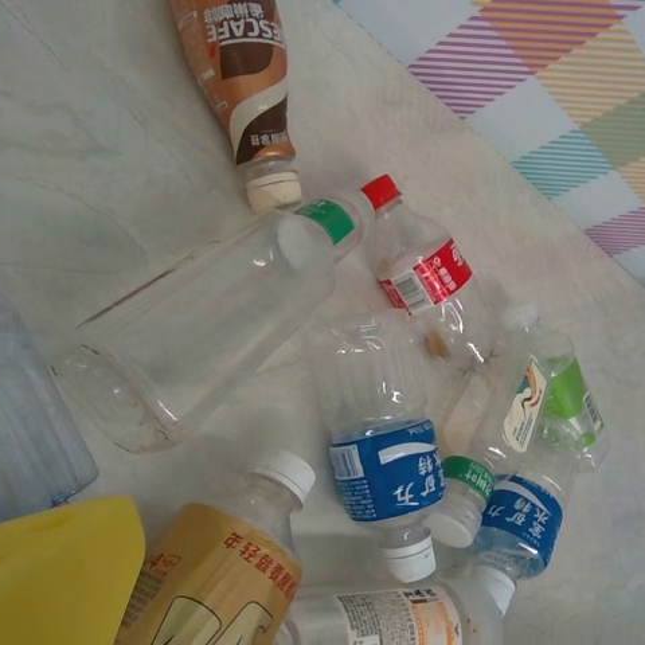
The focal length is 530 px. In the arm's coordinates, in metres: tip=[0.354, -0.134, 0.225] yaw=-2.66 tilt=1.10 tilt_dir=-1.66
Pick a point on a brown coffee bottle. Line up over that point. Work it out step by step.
Brown coffee bottle: pixel (247, 79)
Where the gripper would land: (54, 533)
Offset right in the image: about 0.031 m
Offset up in the image: about 0.240 m
Image right, in the arm's axes = (cos(yaw), sin(yaw)) = (cos(-2.66), sin(-2.66)) = (-0.886, -0.463)
Image up, in the arm's axes = (-sin(yaw), cos(yaw)) = (0.463, -0.886)
Move = offset right * image right + offset up * image up = 0.031 * (-0.886, -0.463) + 0.240 * (0.463, -0.886) = (0.084, -0.227) m
Goal = tip + move = (0.354, -0.134) + (0.084, -0.227) = (0.438, -0.361) m
Length of the move = sqrt(0.084^2 + (-0.227)^2) = 0.242 m
Already lined up (within 0.02 m)? 0.242 >= 0.02, so no
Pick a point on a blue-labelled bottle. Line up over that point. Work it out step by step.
Blue-labelled bottle: pixel (382, 472)
Where the gripper would land: (54, 533)
Offset right in the image: about 0.140 m
Offset up in the image: about 0.032 m
Image right, in the arm's axes = (cos(yaw), sin(yaw)) = (cos(-2.66), sin(-2.66)) = (-0.886, -0.463)
Image up, in the arm's axes = (-sin(yaw), cos(yaw)) = (0.463, -0.886)
Move = offset right * image right + offset up * image up = 0.140 * (-0.886, -0.463) + 0.032 * (0.463, -0.886) = (-0.109, -0.093) m
Goal = tip + move = (0.354, -0.134) + (-0.109, -0.093) = (0.245, -0.227) m
Length of the move = sqrt((-0.109)^2 + (-0.093)^2) = 0.143 m
Already lined up (within 0.02 m)? 0.143 >= 0.02, so no
